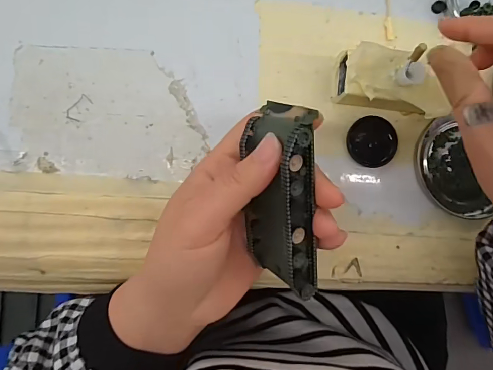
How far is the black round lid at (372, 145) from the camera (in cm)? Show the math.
Edges: (371, 115), (371, 168)
Actual size ≈ 3.8 cm
Size in pixels = 168 − 115 = 53 px
Focal length ≈ 380 px
Depth = focal length × actual size / size in pixels = 380 × 3.8 / 53 = 27.2 cm
